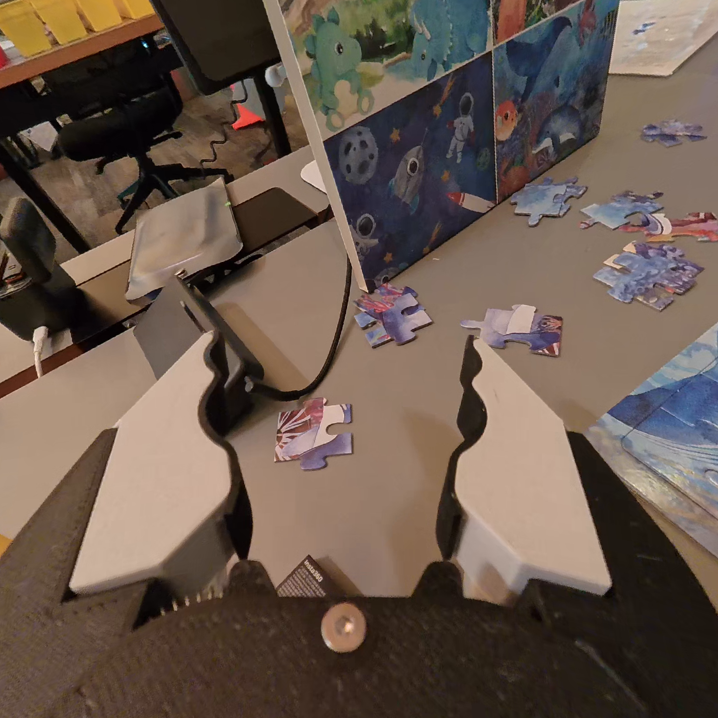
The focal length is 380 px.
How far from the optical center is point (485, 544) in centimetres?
6.6

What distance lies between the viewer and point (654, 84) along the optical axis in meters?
0.43

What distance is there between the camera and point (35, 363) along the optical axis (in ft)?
0.99

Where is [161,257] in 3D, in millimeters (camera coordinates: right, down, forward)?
(-185, -94, 349)

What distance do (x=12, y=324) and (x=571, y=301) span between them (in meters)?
0.44

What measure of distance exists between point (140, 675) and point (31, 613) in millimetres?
23

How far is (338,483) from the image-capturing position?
0.20m

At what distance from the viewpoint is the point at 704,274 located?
252mm

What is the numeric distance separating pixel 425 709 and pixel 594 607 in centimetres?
3.1

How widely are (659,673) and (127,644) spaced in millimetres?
70

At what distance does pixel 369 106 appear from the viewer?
232mm

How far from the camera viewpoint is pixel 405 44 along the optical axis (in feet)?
0.76

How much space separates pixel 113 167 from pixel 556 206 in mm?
3227

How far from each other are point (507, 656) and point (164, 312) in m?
0.29

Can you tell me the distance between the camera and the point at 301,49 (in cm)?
19.8

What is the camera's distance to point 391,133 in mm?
249

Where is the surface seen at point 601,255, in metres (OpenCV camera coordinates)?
(0.175, -0.074, 0.279)

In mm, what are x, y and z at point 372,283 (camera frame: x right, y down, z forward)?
(9, -58, 292)
